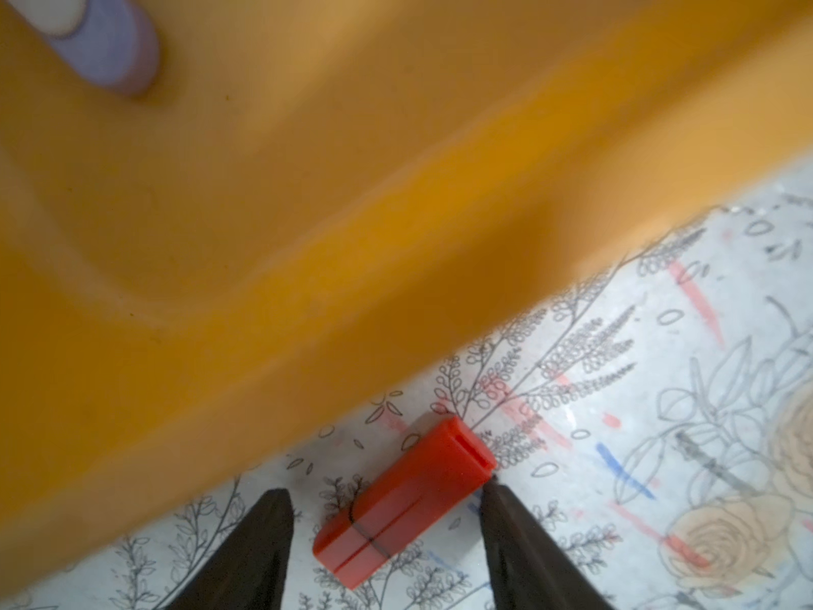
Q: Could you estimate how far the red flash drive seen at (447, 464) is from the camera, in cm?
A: 8.7 centimetres
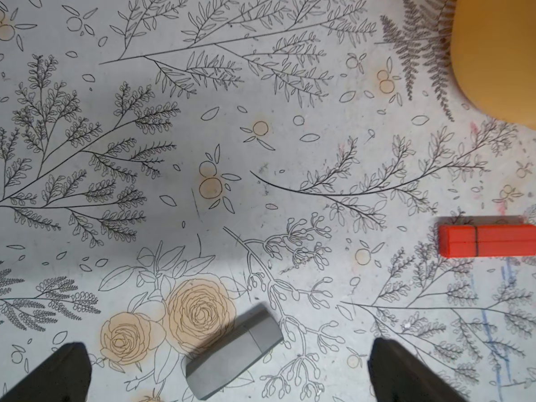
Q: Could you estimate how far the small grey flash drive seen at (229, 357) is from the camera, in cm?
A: 15.8 centimetres
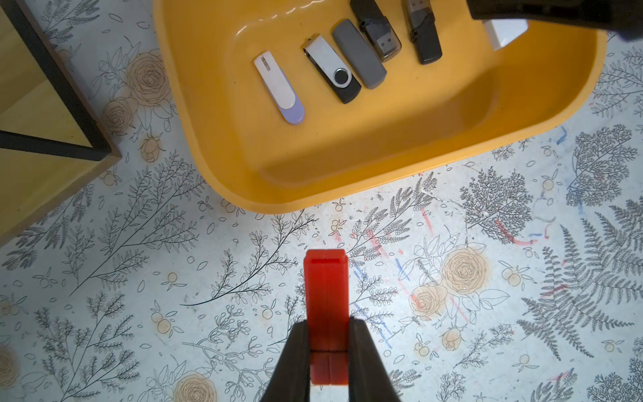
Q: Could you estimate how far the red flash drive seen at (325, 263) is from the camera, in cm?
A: 7.3 centimetres
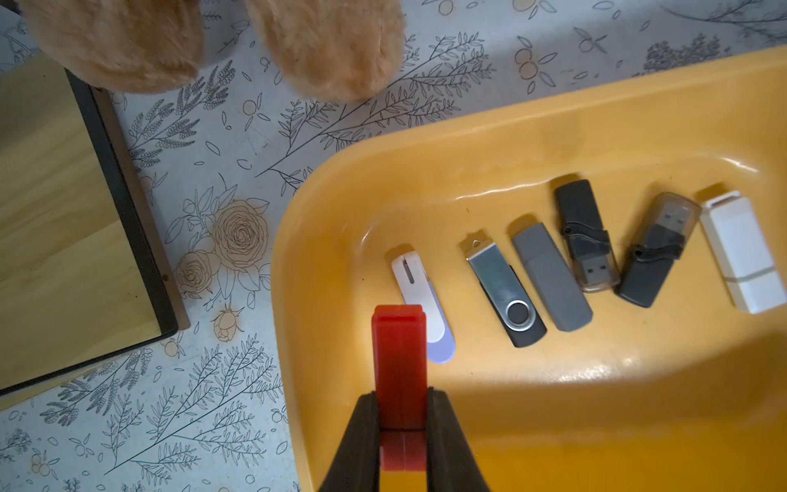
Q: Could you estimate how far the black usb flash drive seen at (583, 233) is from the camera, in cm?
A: 14.2 centimetres
